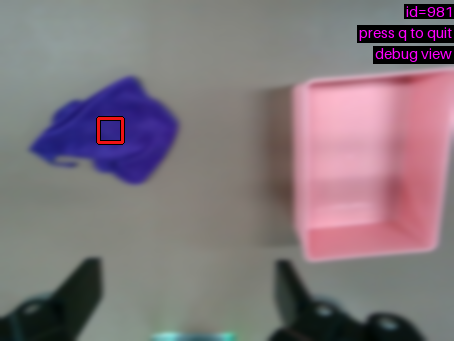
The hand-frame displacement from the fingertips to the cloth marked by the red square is 17.5cm left, 6.7cm up and 40.2cm forward.
